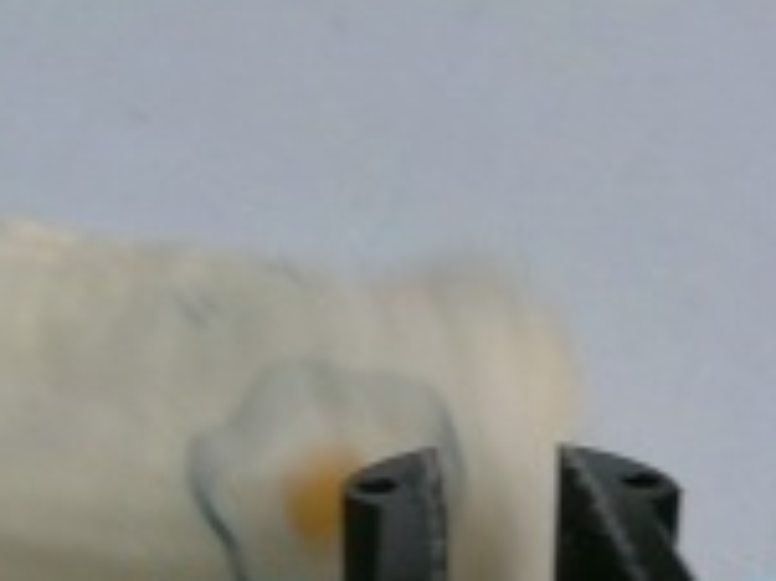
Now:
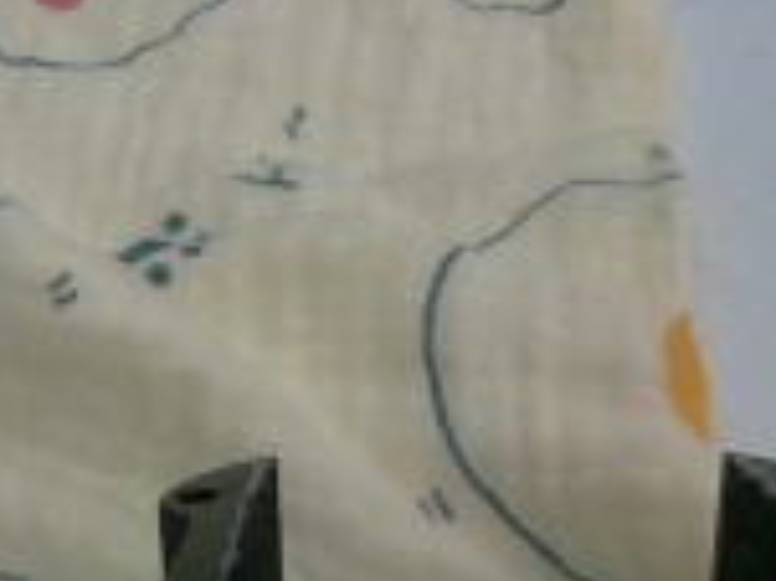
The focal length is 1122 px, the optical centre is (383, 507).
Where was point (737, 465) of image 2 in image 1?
on the gripper
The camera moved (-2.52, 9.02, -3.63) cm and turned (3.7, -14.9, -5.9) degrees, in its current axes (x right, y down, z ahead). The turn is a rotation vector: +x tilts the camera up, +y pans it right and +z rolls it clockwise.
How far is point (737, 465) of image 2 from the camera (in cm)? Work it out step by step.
Same point in image 1: it moves with the camera, so can't triangulate
Depth by eye ≈ 9.7 cm
